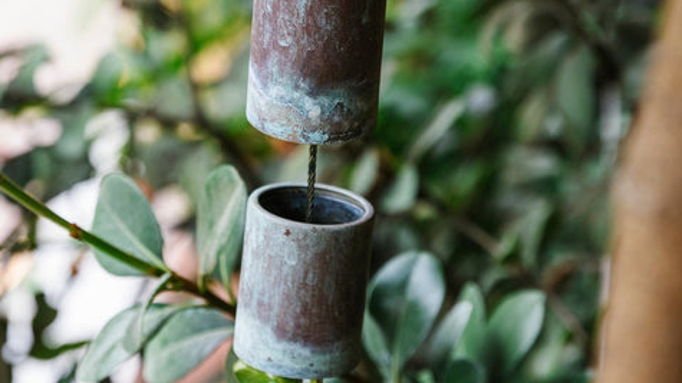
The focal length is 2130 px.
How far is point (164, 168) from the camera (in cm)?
68.5
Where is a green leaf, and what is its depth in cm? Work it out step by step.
Location: (402, 309)
Endpoints: (384, 372), (421, 251)
Size in pixels = sqrt((421 - 384)^2 + (372 - 251)^2) = 127 px
Real size ≈ 3.3 cm
Depth = focal length * real size / size in pixels = 2130 * 3.3 / 127 = 55.3 cm
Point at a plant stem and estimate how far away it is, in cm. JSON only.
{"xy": [96, 241], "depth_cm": 49.1}
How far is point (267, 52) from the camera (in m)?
0.45
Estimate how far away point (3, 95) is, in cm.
67.3
